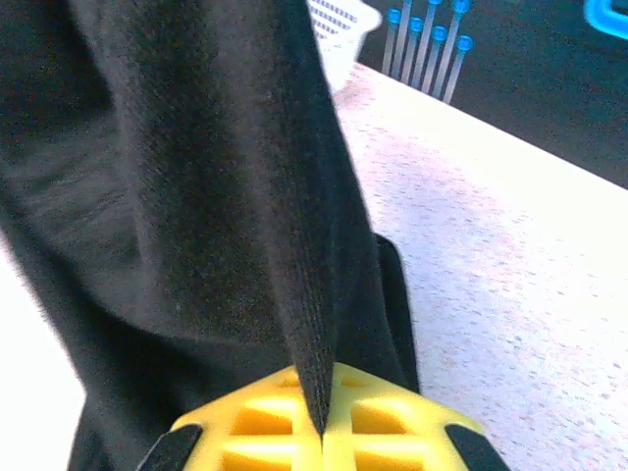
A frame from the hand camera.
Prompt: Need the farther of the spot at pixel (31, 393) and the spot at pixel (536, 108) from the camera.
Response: The spot at pixel (536, 108).

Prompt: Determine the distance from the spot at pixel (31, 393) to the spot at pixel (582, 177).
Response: 0.596 meters.

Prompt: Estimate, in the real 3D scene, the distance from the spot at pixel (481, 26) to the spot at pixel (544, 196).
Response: 0.214 meters.

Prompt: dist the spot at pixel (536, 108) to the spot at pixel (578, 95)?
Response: 0.045 meters.

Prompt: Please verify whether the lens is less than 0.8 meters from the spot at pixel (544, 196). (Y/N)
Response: Y.

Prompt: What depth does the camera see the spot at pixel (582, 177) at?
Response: 0.448 meters.

